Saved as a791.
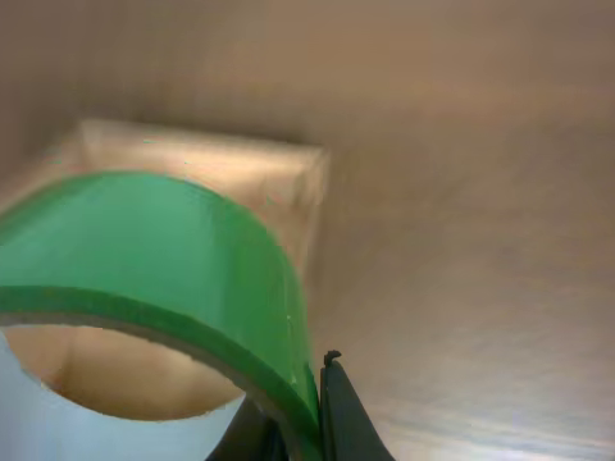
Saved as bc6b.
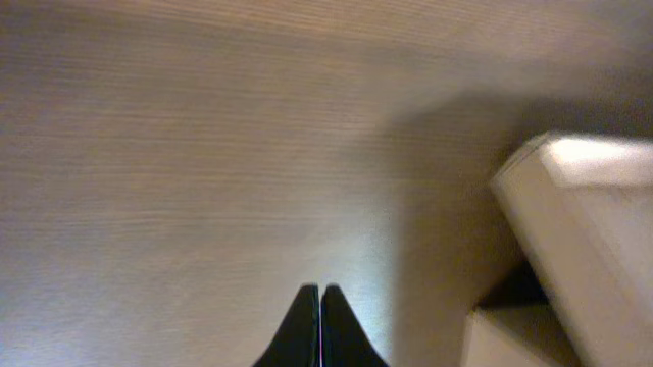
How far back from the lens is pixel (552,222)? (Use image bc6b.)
I'd say 17.8 centimeters.

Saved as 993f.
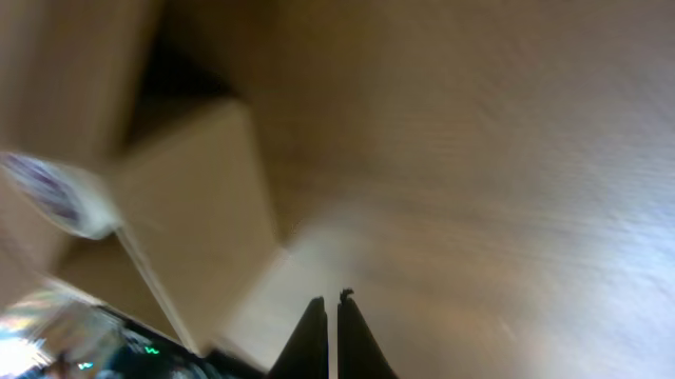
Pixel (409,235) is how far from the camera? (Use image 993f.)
It's 21.6 centimeters away.

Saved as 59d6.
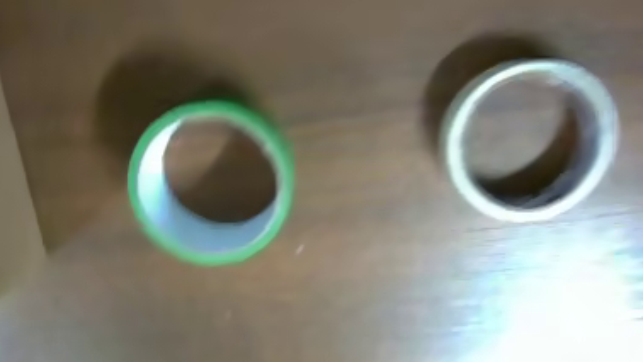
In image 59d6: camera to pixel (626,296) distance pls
It's roughly 37.1 centimeters from the lens.

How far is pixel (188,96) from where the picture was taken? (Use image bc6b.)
The camera is 16.6 centimeters from pixel (188,96).

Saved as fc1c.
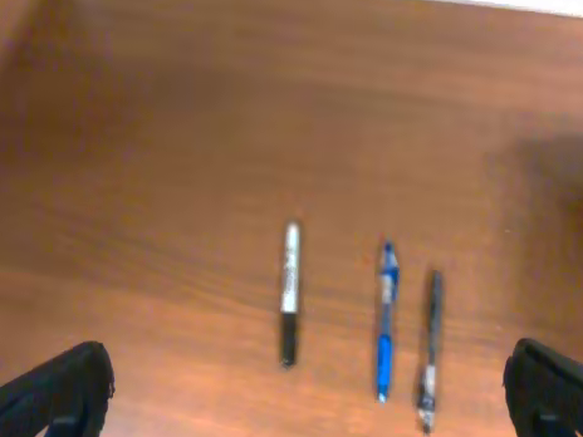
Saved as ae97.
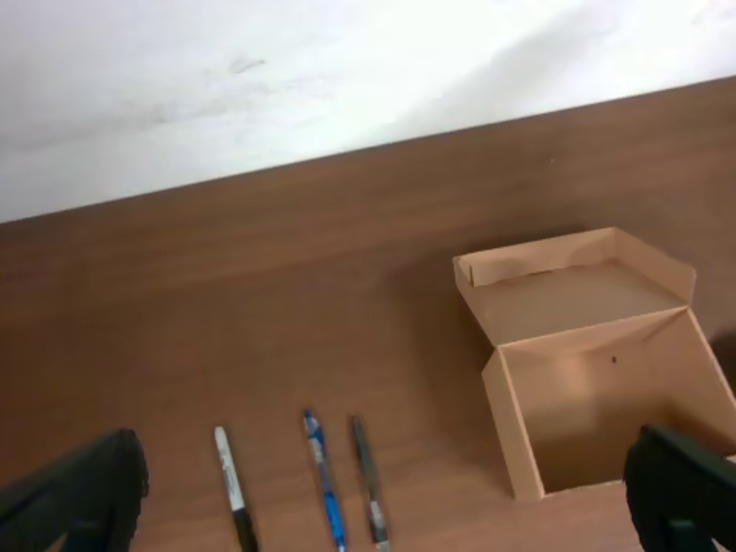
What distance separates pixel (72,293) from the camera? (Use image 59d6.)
36.1 centimeters, roughly.

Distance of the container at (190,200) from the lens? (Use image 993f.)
About 18.6 centimeters from the camera.

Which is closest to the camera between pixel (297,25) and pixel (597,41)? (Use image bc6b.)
Pretty sure it's pixel (297,25).

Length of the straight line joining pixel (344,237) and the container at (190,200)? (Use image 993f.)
Roughly 10.8 centimeters in a straight line.

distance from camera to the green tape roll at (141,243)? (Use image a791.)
That's 7.4 centimeters.

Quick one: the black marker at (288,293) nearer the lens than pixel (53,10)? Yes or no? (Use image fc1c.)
yes

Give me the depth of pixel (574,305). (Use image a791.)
It's 31.9 centimeters away.

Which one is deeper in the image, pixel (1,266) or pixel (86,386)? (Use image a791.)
pixel (86,386)

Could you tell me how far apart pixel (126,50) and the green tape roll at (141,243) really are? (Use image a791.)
Best guess: 35.1 centimeters.

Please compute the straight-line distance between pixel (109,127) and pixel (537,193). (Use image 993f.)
That's roughly 19.9 centimeters.

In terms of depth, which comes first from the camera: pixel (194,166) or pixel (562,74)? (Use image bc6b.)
Pixel (194,166) is in front.

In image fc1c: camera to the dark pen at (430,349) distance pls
Depth: 36.0 centimeters.

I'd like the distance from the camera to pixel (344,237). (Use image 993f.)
24.6 centimeters or so.

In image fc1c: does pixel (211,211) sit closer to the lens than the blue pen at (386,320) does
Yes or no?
no

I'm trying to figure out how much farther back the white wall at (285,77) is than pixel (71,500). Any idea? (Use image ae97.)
Depth difference is 48.1 centimeters.

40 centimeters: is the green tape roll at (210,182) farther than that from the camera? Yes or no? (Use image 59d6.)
no

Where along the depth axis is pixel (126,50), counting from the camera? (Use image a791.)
Looks like 35.9 centimeters.

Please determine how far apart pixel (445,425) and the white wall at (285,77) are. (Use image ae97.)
They're about 41.9 centimeters apart.

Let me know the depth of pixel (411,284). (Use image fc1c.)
About 38.4 centimeters.

